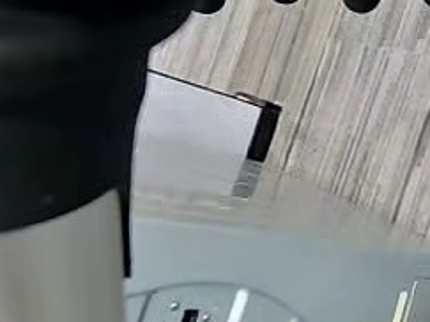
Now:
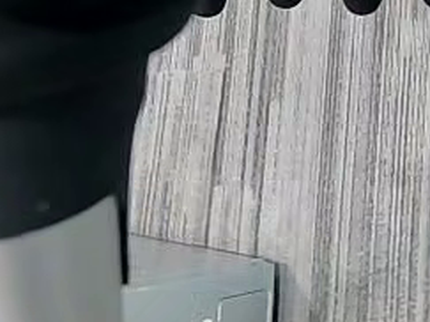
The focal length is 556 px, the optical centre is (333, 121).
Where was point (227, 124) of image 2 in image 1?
out of view
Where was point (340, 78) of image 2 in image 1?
out of view
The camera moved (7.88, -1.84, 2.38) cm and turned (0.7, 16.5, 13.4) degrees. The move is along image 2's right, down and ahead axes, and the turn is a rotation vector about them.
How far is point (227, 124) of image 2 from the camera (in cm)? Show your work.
Same point in image 1: out of view, so can't triangulate
Estimated depth ≈ 84.3 cm
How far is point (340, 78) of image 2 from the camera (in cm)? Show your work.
Same point in image 1: out of view, so can't triangulate
Estimated depth ≈ 74.2 cm
